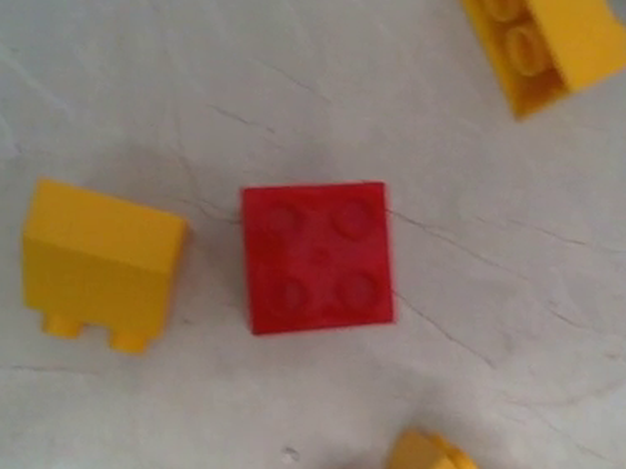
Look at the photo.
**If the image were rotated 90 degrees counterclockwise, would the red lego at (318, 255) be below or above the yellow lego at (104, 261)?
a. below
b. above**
b

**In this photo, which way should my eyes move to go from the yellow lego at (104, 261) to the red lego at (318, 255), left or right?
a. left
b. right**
b

